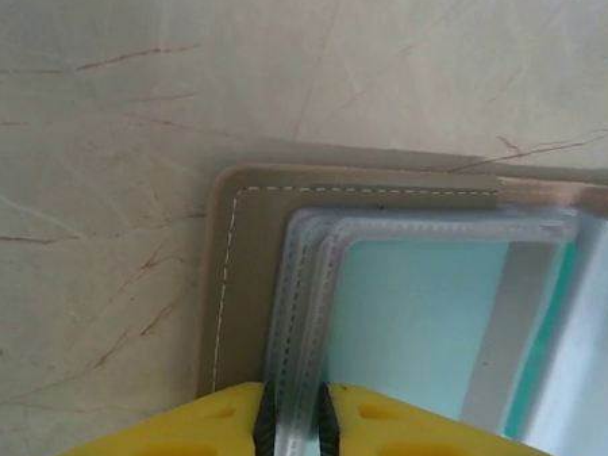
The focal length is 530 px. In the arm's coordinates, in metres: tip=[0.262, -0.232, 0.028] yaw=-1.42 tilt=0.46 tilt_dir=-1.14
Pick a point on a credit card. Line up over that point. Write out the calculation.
Credit card: pixel (410, 332)
Going straight down, the gripper lands at: (292, 403)
Error right in the picture ≈ 0.026 m
Error up in the picture ≈ 0.007 m
Picture right, in the arm's axes = (cos(yaw), sin(yaw)) = (cos(-1.42), sin(-1.42)) = (0.150, -0.989)
Picture up, in the arm's axes = (-sin(yaw), cos(yaw)) = (0.989, 0.150)
Move = error right × picture right + error up × picture up = 0.026 × (0.150, -0.989) + 0.007 × (0.989, 0.150) = (0.011, -0.025) m
New position = tip + move = (0.262, -0.232) + (0.011, -0.025) = (0.273, -0.257) m
Distance to move = √(0.011² + (-0.025)²) = 0.027 m
Lined up before the move (within 0.02 m)? 0.027 ≥ 0.02, so no
